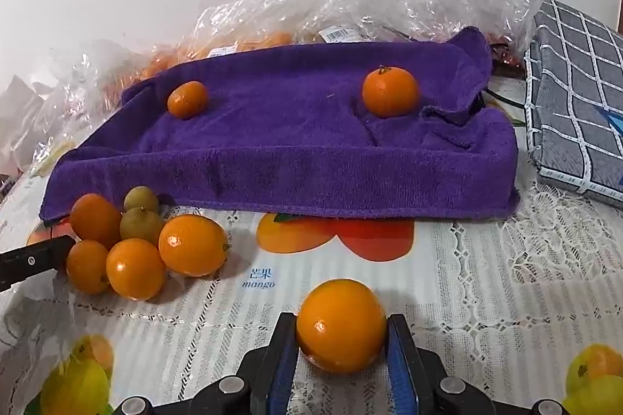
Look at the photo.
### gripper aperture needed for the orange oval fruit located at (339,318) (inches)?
1.2 inches

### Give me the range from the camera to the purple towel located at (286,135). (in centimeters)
23.4 centimeters

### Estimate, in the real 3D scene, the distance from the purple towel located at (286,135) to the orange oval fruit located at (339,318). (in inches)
6.7 inches

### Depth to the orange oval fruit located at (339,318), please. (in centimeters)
10.4 centimeters

